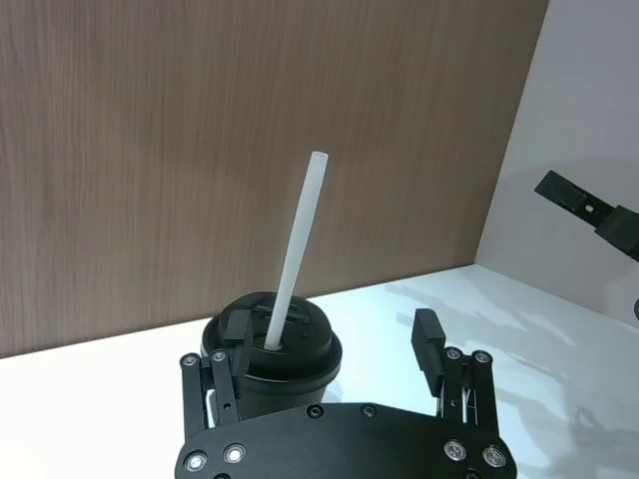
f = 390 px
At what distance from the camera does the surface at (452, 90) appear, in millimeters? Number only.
600
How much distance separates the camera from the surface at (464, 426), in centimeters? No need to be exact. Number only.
12
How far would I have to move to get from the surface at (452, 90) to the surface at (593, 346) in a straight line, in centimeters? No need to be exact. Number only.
44
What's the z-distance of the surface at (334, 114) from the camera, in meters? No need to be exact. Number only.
0.47
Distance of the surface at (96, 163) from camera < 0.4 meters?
Yes
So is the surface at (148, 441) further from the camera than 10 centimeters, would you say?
Yes
